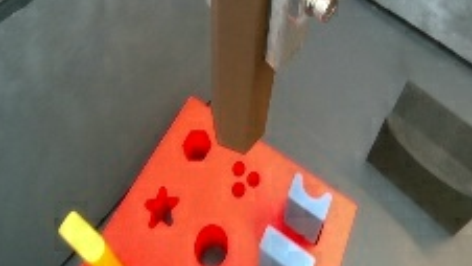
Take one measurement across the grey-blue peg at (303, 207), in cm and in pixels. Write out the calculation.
Real span ~ 3.9 cm
Edges: (287, 202), (326, 216)
Span in the image = sqrt((326 - 287)**2 + (216 - 202)**2) = 41 px
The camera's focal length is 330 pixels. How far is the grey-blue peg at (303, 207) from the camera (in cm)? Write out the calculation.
Depth = focal length * real span / span in the image = 330 * 3.9 / 41 = 31.4 cm
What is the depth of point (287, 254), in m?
0.245
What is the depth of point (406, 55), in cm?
54.0
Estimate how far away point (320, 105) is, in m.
0.494
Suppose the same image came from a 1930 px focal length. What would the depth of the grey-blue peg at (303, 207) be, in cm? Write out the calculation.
Depth = focal length * real span / span in the image = 1930 * 3.9 / 41 = 183.6 cm
